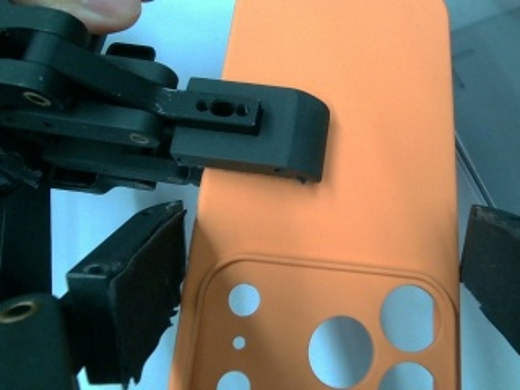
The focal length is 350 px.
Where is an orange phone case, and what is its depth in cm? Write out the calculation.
Location: (340, 239)
Edges: (200, 194), (455, 194)
Size in the image = 455 - 200 = 255 px
Actual size: about 6.2 cm
Depth = focal length * actual size / size in the image = 350 * 6.2 / 255 = 8.5 cm
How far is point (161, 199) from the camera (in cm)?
20.5
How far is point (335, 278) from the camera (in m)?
0.080
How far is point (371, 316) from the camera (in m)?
0.080
